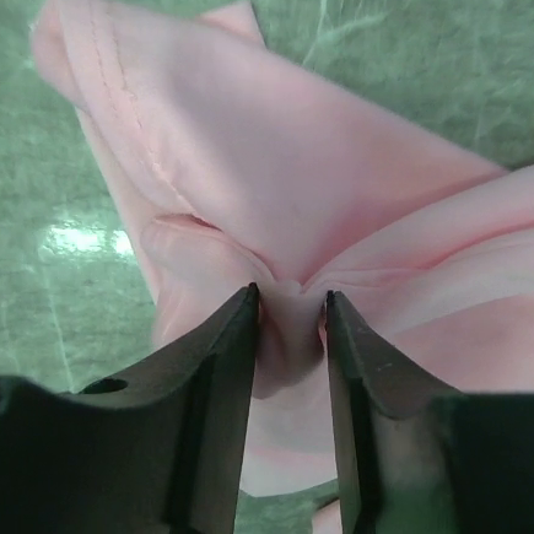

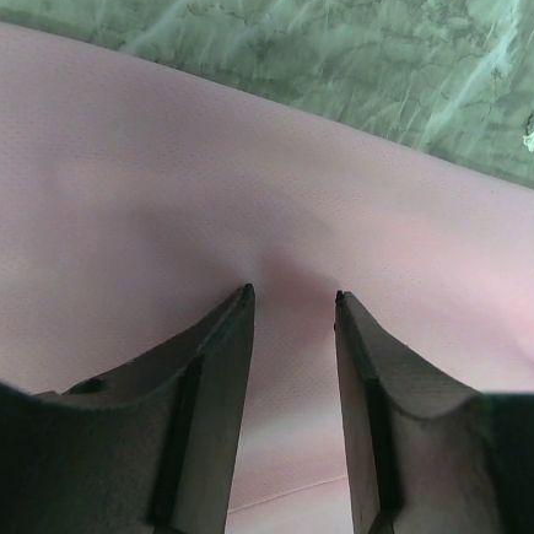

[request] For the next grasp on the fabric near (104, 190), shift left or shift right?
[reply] The lateral correction needed for the fabric near (104, 190) is to the left.
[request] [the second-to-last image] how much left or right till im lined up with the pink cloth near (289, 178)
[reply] The lateral offset of the pink cloth near (289, 178) from the gripper fingertips is 4 millimeters left.
